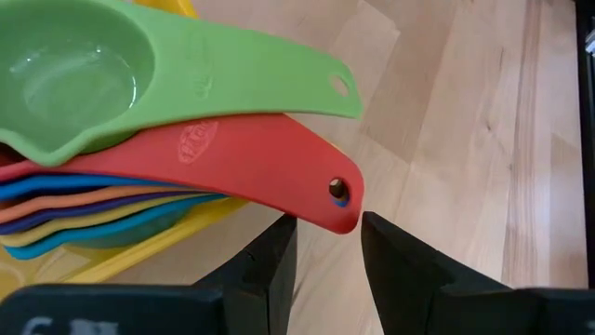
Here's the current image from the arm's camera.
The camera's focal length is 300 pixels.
sideways move needed to align with the small green plastic measuring cup at column 118, row 68, in centimetres? No need to be exact.
=> It's 6 cm left.
Along the gripper frame's vertical axis, how far is the small green plastic measuring cup at column 118, row 68 from where the gripper points, in centimetres? No need to be exact.
=> Looks like 5 cm up.
